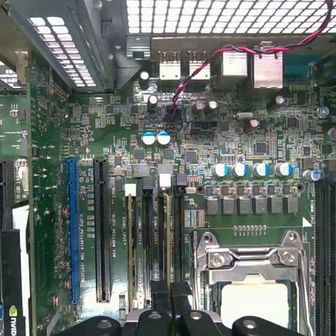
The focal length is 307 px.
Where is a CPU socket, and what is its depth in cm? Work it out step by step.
Location: (251, 297)
Edges: (193, 285), (309, 283)
Size in the image = sqrt((309 - 193)^2 + (285 - 283)^2) = 116 px
Real size: about 7.7 cm
Depth = focal length * real size / size in the image = 307 * 7.7 / 116 = 20.4 cm
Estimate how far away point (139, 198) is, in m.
0.195
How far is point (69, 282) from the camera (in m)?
0.183
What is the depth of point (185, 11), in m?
0.138
